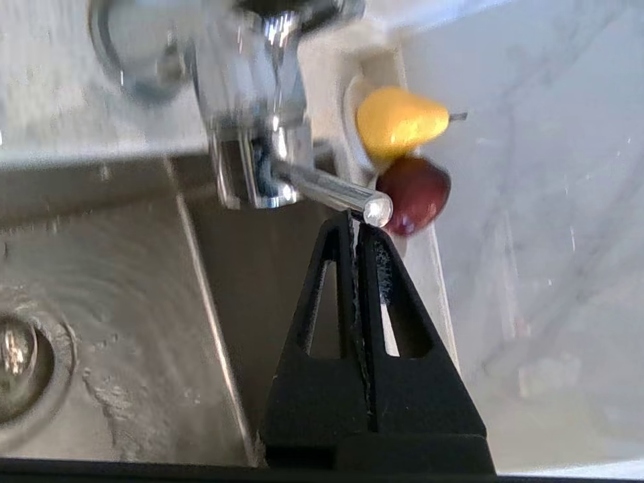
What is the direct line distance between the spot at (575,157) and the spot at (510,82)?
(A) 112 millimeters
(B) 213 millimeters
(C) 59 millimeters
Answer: A
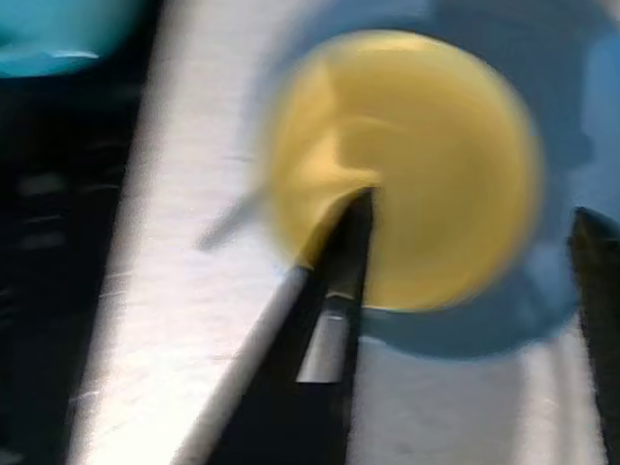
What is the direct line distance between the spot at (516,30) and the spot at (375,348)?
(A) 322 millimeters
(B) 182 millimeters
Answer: B
